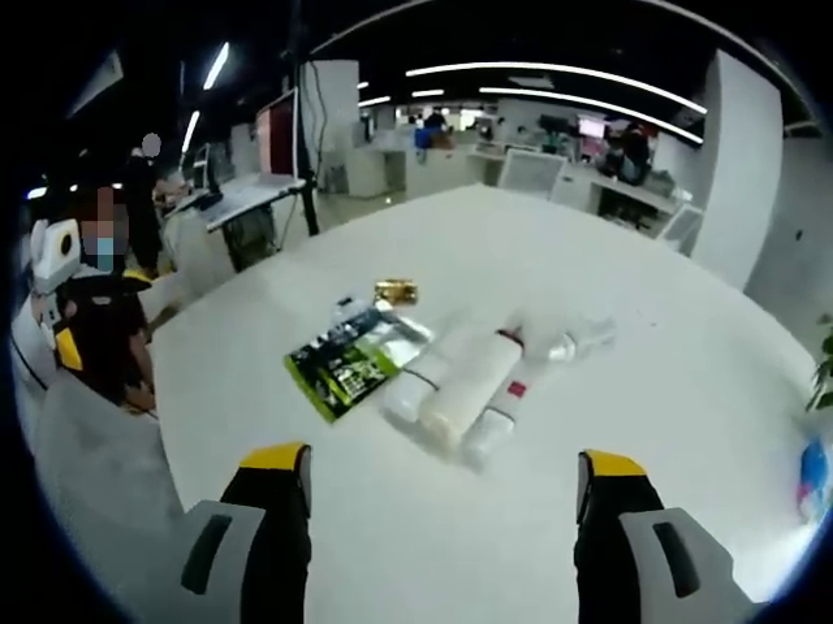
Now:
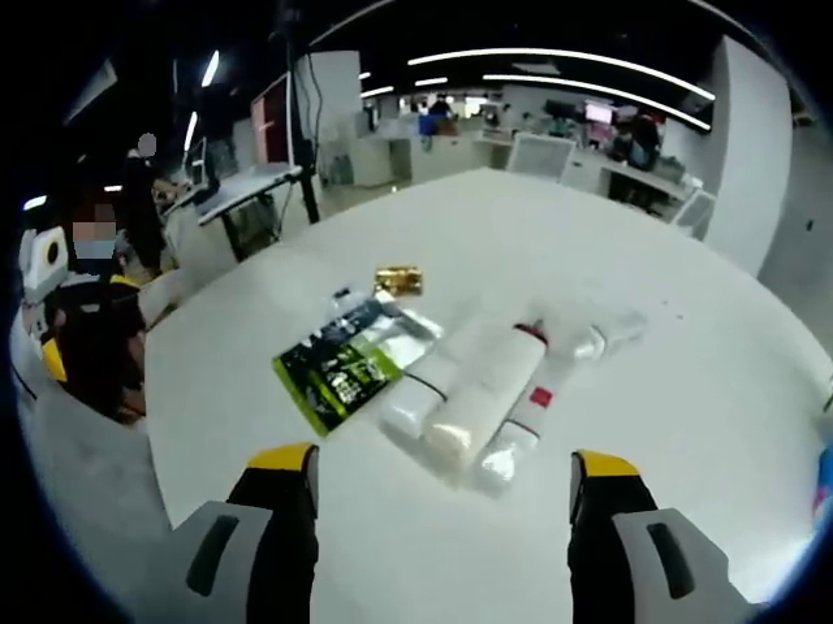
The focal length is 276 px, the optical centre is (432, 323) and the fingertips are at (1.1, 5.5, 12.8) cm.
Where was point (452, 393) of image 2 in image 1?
[443, 385]
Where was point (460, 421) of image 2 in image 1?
[449, 409]
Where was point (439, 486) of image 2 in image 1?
[432, 463]
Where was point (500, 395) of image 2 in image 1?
[483, 387]
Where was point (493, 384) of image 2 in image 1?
[477, 378]
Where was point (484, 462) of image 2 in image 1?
[470, 442]
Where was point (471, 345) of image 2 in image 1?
[461, 347]
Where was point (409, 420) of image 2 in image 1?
[407, 407]
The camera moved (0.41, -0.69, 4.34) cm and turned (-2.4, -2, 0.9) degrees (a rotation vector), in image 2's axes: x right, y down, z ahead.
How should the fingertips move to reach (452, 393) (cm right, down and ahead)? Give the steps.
Match in image 1: (443, 385)
Lens distortion: small
Without the rotation = (443, 385) rotated by (2.4, 2, -0.9) degrees = (453, 373)
Disparity in y = 373 - 393 = -20 px
Pixels from centre = 373 - 323 = 50 px
Depth = (focal length · move down - pixels from centre · move ahead) / disparity = (276 · (-0.69) - 50 · 4.34) / (-20) = (-190.44 - 217) / (-20) = -407.44 / (-20) = 20.4 cm
Right of the camera = (x - centre x) · depth / focal length = (452 - 432) · 20.4 / 276 = 1.5 cm
Down from the camera = (y - centre y) · depth / focal length = (393 - 323) · 20.4 / 276 = 5.2 cm
From the fingertips = (right, down, depth) - fingertips = (1.5, 5.2, 20.4) - (1.1, 5.5, 12.8) = (0.4, -0.3, 7.6) cm
Between the fingers? no
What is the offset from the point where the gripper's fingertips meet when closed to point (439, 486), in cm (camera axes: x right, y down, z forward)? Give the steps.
Match in image 1: (432, 463)
Lens distortion: too large to triangulate
Estimated depth ≈ 17.2 cm
Right of the camera ≈ 0.5 cm
Down from the camera ≈ 11.7 cm
From the fingertips = (right, down, depth) - fingertips = (0.5, 11.7, 17.2) - (1.1, 5.5, 12.8) = (-0.6, 6.2, 4.4) cm
Between the fingers? no
